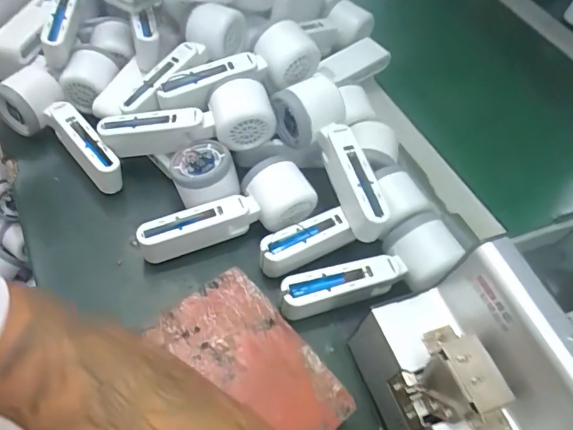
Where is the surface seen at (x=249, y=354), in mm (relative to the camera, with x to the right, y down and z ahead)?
(-29, 107, 358)

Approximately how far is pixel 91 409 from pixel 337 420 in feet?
0.584

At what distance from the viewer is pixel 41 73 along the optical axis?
468 millimetres

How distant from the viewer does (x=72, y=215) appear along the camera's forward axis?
0.453 m

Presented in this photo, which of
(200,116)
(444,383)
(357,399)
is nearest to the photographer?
(444,383)

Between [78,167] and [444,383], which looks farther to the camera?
[78,167]

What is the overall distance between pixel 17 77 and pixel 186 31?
182 millimetres

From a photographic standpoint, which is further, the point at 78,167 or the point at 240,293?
the point at 78,167

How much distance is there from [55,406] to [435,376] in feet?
0.762

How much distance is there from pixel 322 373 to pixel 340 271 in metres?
0.089

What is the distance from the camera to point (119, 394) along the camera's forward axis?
0.777ft

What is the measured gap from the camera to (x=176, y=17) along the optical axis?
515 millimetres

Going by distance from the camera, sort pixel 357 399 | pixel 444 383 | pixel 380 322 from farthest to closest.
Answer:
1. pixel 357 399
2. pixel 380 322
3. pixel 444 383

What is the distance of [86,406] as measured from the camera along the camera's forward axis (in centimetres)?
23.3

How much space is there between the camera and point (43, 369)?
0.768ft

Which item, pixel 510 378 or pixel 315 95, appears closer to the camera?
pixel 510 378

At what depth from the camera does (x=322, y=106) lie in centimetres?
44.4

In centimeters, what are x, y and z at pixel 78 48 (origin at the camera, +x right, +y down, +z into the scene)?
(-23.1, -18.6, 50.7)

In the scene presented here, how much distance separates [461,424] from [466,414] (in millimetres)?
13

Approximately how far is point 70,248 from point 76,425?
25.0 cm

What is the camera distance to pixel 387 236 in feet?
1.426

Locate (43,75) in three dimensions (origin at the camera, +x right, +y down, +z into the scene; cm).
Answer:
(-25.1, -14.5, 46.8)

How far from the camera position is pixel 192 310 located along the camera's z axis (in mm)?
366
